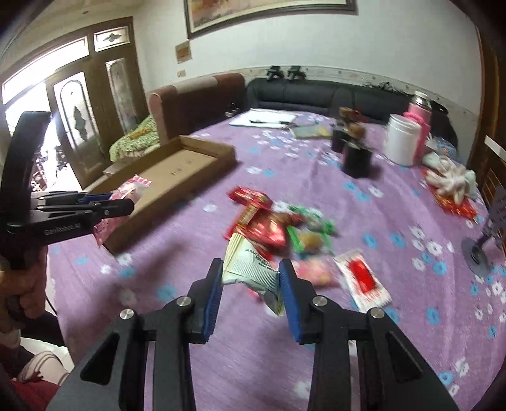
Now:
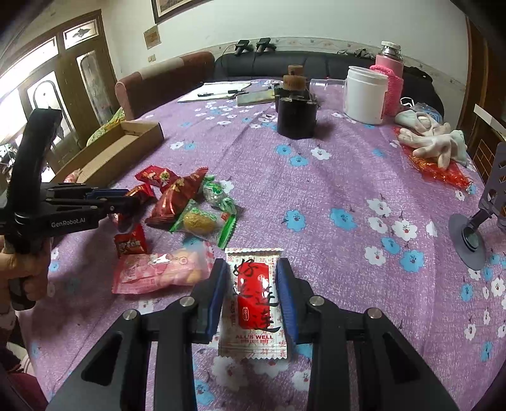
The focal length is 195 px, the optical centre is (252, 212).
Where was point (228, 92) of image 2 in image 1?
[280, 122]
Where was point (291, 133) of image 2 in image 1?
[354, 173]
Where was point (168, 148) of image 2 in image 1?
[245, 171]
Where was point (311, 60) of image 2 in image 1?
[340, 92]
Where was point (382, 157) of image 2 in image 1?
[416, 195]
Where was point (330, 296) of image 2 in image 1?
[398, 288]
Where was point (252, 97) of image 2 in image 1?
[306, 132]
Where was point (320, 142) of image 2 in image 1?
[374, 182]
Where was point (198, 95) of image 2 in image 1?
[251, 122]
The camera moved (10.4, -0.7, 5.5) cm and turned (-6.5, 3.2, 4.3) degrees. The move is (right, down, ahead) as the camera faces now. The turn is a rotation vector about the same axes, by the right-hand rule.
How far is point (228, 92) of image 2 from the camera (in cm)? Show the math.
Match in image 1: (280, 122)
Lens distortion: too large to triangulate
Depth ≈ 48.7 cm
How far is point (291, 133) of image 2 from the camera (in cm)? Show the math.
Match in image 1: (354, 173)
Lens distortion: too large to triangulate
Depth ≈ 25.7 cm
